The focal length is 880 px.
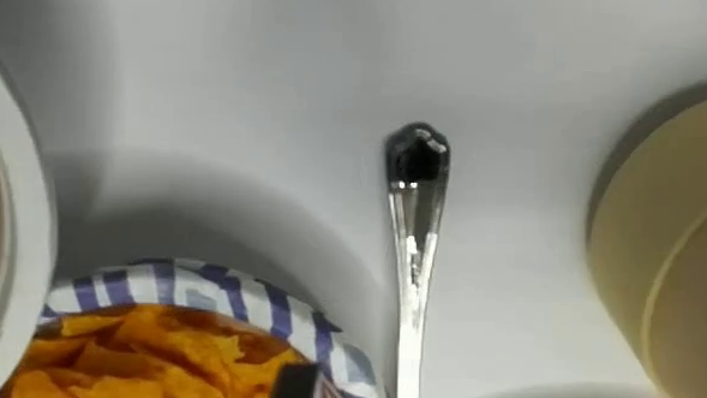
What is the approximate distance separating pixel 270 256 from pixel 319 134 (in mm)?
43

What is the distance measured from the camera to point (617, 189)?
10.36 inches

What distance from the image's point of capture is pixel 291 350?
10.68 inches

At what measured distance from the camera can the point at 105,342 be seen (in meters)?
0.272

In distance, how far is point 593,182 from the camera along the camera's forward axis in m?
0.282

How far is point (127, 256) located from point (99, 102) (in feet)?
0.161

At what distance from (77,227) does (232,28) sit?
0.255ft

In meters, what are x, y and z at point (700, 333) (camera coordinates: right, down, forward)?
(0.084, 0.033, 0.208)

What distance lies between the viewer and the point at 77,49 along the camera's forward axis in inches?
9.90

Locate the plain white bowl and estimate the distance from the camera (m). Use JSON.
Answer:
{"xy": [27, 255], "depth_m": 0.206}

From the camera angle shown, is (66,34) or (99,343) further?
(99,343)

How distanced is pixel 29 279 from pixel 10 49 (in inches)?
2.92

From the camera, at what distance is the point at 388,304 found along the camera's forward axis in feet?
0.965

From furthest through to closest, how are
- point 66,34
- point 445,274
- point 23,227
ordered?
point 445,274 → point 66,34 → point 23,227

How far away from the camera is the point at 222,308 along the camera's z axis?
25.5 cm

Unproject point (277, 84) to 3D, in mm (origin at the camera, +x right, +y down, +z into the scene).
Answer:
(-22, -32, 260)

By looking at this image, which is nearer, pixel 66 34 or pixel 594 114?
pixel 66 34

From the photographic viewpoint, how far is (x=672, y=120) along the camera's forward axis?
0.855 feet

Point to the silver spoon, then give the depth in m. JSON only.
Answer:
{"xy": [412, 279], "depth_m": 0.287}
